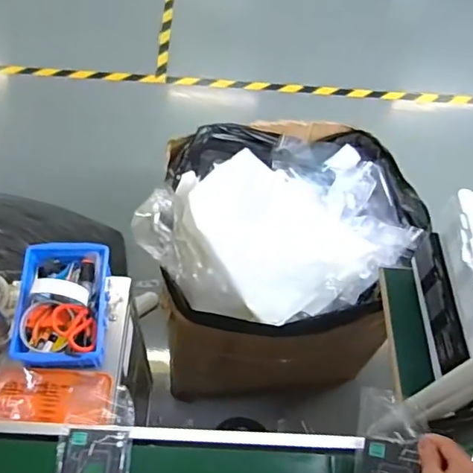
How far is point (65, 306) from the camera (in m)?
0.789
